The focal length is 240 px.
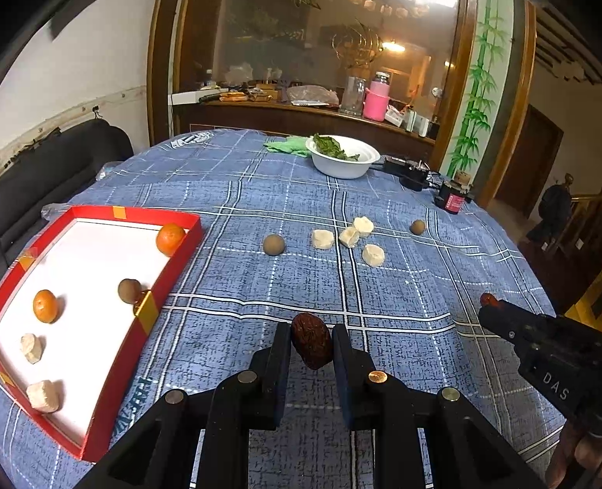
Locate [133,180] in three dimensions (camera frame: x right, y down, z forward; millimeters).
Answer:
(-324, -134, 374)

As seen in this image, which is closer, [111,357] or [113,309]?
[111,357]

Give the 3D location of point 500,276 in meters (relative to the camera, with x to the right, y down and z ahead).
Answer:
(0.307, 0.040, 0.274)

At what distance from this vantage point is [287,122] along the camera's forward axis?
0.810 m

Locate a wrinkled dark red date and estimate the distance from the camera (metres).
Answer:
(311,339), 0.104 metres

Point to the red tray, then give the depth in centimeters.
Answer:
(165, 282), 18.5 centimeters

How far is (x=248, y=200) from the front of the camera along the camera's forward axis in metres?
0.343

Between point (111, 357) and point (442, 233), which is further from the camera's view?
point (442, 233)

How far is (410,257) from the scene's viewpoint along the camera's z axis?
28.2cm

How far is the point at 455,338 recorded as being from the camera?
0.612 feet

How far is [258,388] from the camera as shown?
0.072 metres

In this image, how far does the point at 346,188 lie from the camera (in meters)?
0.423

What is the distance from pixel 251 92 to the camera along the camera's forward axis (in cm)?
87.6

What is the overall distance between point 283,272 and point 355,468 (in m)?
0.183

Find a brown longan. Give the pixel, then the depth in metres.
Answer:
(128, 290), 0.164 metres

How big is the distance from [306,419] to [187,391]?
0.085 metres

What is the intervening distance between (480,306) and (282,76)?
1138 millimetres

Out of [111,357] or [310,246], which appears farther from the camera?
[310,246]

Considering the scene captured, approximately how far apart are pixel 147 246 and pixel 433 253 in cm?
36.9

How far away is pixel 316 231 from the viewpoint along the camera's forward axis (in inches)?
10.84
